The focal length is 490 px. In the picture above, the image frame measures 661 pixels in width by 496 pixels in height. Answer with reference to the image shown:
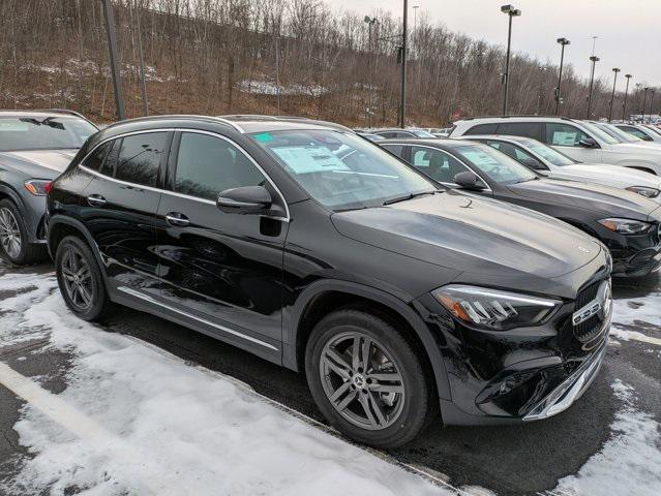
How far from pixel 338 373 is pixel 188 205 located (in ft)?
4.96

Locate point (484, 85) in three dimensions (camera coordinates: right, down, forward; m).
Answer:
(20.36, -21.52, 65.12)

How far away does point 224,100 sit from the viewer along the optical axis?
135ft

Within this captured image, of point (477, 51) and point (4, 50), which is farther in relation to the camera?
point (477, 51)

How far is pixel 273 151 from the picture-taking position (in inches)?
122

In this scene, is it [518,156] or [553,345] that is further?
[518,156]

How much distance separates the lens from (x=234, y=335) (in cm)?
312

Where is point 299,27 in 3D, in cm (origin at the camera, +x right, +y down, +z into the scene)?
(-317, -2256, 5038)

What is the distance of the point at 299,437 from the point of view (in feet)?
8.82

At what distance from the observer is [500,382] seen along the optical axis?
2.24m

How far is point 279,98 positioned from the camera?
45344mm

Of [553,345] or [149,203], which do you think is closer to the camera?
[553,345]

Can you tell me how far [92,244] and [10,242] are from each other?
2.67 m

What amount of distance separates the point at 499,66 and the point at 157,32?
52.7m

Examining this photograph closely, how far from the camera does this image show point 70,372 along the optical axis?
342 cm

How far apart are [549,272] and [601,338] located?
0.58m

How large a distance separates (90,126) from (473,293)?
278 inches

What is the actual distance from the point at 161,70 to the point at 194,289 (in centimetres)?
4343

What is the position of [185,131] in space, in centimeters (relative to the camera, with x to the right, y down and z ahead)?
(-101, -81, 345)

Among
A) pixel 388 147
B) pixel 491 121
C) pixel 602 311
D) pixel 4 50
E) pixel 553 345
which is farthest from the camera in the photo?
pixel 4 50

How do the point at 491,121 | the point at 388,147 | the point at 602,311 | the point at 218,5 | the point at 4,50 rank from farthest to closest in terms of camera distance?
the point at 218,5, the point at 4,50, the point at 491,121, the point at 388,147, the point at 602,311

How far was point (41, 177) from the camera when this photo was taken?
223 inches

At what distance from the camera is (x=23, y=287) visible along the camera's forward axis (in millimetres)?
5141
